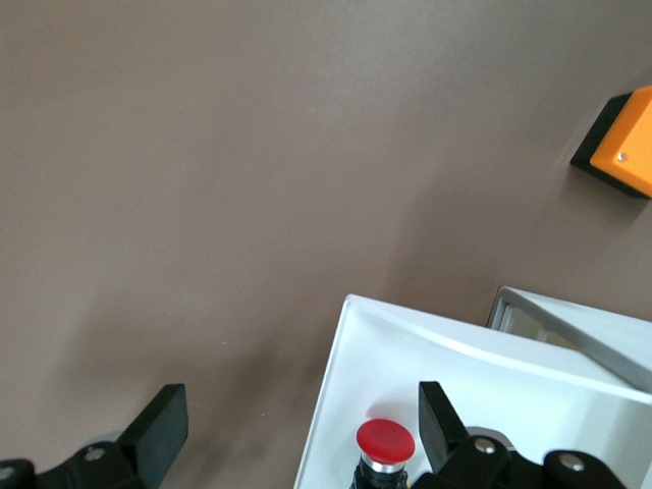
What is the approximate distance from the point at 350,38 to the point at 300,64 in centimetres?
5.4

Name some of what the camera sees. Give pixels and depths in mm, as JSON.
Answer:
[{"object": "button", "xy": [385, 439], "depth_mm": 257}]

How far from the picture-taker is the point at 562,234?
1.312 ft

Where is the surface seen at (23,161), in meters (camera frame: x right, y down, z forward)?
(-0.316, -0.088, 0.406)

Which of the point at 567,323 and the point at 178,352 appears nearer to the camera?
the point at 567,323

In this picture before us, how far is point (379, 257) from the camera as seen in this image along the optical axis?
1.353ft

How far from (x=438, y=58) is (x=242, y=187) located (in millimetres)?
229

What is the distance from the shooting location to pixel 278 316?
1.407 ft

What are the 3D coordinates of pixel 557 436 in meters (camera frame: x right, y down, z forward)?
(0.163, 0.136, 0.278)

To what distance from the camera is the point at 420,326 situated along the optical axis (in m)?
0.225

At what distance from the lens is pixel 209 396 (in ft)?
1.476

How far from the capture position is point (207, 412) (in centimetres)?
45.4

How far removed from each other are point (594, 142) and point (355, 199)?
230 mm

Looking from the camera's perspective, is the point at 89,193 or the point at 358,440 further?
the point at 89,193

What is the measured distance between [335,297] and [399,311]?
0.596 ft

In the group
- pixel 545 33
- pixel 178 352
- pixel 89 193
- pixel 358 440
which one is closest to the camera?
pixel 358 440

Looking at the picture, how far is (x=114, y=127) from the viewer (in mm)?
397

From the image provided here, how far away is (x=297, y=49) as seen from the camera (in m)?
0.377
